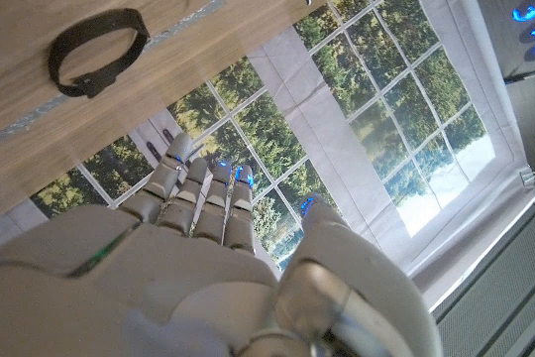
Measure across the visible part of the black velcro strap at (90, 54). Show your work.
Physical size ≈ 9.4 cm
Edge pixels: (54, 81), (142, 18)
Apparent size = √((142 − 54)² + (81 − 18)²) = 108 px
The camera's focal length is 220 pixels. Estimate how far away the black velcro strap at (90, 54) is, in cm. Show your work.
Depth = focal length × physical size ÷ apparent size = 220 × 9.4 ÷ 108 = 19.1 cm
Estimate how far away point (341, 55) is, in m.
0.59
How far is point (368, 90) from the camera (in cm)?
60.8
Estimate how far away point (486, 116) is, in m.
0.69
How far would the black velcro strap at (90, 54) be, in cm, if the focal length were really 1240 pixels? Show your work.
Depth = focal length × physical size ÷ apparent size = 1240 × 9.4 ÷ 108 = 107.9 cm
